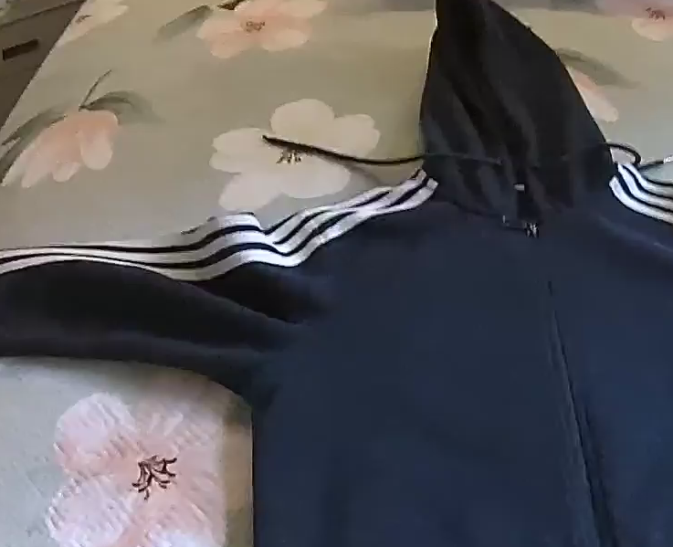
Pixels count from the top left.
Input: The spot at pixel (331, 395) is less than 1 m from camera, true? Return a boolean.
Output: true
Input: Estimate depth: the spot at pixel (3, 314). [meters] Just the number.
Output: 0.678
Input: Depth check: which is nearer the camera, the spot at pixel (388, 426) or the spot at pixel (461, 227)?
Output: spot at pixel (388, 426)
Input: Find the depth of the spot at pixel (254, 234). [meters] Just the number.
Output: 0.646
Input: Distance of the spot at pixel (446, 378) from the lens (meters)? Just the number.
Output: 0.551
